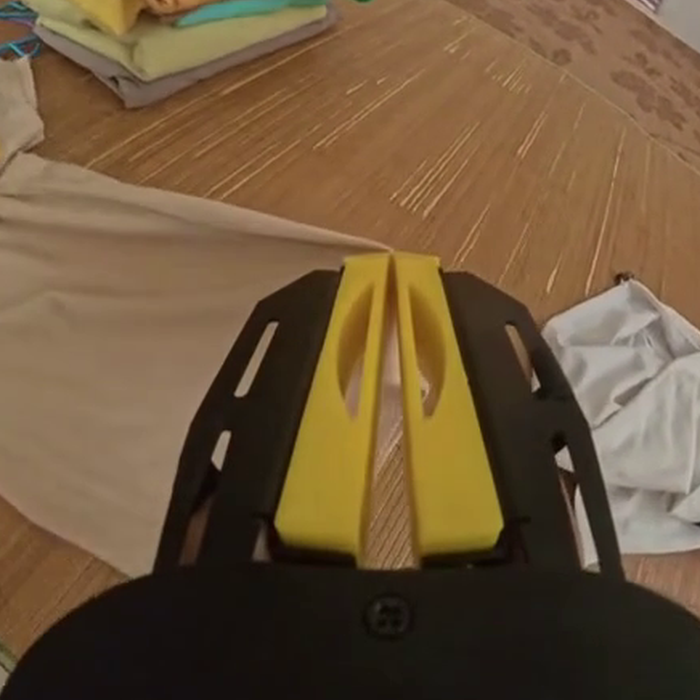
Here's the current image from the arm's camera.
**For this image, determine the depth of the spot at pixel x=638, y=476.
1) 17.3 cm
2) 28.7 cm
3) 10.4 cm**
2

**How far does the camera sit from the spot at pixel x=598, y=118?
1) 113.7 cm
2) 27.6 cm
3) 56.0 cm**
3

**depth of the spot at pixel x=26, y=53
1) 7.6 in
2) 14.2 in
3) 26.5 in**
2

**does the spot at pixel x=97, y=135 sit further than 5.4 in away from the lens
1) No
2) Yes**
2

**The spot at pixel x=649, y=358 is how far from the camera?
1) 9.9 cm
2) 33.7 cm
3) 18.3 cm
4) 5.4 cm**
2

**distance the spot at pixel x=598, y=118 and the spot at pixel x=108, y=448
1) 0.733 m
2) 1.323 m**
1

